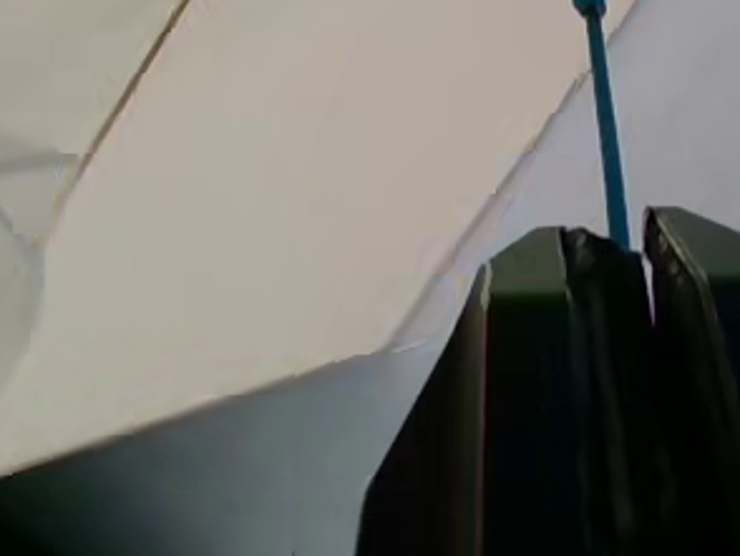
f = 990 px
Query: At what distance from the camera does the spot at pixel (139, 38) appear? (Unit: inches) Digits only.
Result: 11.8
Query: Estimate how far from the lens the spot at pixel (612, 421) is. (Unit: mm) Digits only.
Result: 69
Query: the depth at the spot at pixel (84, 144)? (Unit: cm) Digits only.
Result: 31.7
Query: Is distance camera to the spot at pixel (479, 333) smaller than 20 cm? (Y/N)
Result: Y
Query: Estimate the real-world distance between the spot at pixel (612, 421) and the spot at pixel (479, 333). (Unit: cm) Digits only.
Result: 1.1
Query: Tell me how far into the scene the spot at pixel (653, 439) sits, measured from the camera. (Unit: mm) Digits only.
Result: 69
